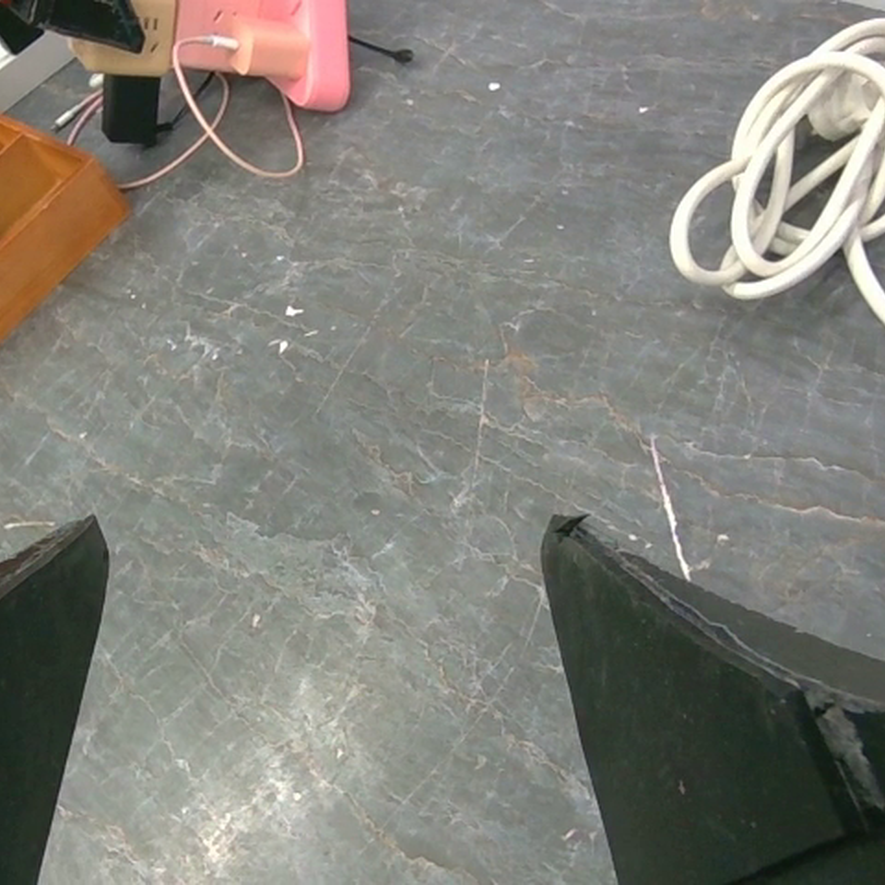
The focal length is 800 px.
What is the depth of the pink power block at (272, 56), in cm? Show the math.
Physical size ≈ 11.9 cm
Edge pixels: (179, 56), (349, 56)
Apparent size = 349 - 179 = 170 px
Distance from the camera = focal length · physical size / apparent size = 800 · 11.9 / 170 = 56.0 cm
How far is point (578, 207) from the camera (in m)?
0.435
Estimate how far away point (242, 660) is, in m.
0.361
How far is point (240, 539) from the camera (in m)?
0.394
